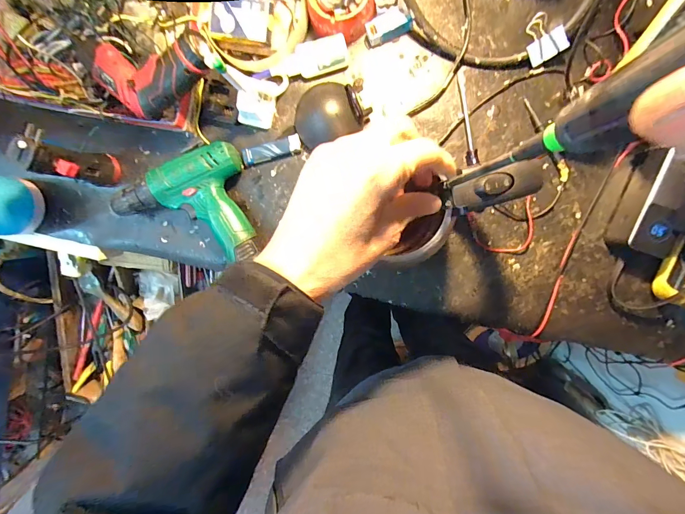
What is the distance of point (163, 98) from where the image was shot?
0.422 meters

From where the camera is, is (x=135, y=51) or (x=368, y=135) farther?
(x=135, y=51)

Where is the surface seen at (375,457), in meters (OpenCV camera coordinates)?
(0.024, 0.144, 0.252)

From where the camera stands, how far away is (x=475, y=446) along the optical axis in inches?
10.30

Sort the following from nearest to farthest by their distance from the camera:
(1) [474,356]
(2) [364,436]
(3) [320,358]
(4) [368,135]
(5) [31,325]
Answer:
(4) [368,135] → (2) [364,436] → (5) [31,325] → (1) [474,356] → (3) [320,358]

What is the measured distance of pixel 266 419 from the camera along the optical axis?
0.218 m

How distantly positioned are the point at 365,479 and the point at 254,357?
11.5cm

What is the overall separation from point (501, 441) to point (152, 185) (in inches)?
18.82

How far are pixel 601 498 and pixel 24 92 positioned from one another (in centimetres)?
68.7

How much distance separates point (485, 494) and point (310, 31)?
0.539m

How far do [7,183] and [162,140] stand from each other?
21.6cm

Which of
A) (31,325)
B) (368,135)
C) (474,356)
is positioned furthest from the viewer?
(474,356)

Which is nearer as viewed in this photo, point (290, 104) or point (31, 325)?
point (290, 104)

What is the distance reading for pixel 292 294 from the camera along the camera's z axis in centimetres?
19.6

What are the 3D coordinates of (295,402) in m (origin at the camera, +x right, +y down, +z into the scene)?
(-0.172, 0.530, 1.278)

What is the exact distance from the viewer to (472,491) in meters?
0.224

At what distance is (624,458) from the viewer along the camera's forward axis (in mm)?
233

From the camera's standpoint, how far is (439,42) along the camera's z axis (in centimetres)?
44.6

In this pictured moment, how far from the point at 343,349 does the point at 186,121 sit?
618 millimetres

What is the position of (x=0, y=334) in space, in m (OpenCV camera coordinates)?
(-0.599, 0.136, 0.615)

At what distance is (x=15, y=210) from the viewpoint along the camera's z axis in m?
0.483

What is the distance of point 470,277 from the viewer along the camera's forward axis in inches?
19.46

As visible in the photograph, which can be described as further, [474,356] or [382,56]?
[474,356]
